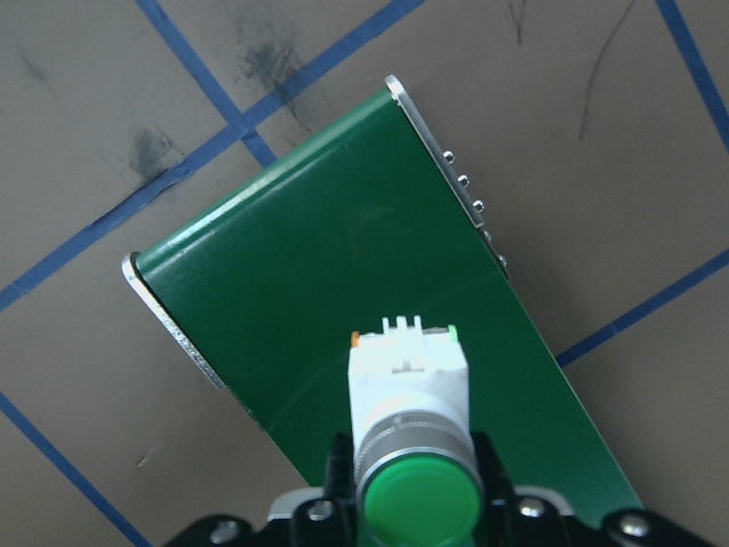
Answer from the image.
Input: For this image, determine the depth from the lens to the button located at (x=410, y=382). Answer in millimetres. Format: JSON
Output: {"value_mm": 150}
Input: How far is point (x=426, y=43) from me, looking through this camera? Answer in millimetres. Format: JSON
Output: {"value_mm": 302}
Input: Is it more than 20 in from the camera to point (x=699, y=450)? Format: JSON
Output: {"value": false}
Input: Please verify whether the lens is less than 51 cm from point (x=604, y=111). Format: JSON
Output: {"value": true}
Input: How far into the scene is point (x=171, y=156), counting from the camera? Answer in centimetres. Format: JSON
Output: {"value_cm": 31.2}
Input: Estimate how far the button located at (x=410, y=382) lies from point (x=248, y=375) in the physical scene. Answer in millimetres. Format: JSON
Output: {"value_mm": 145}
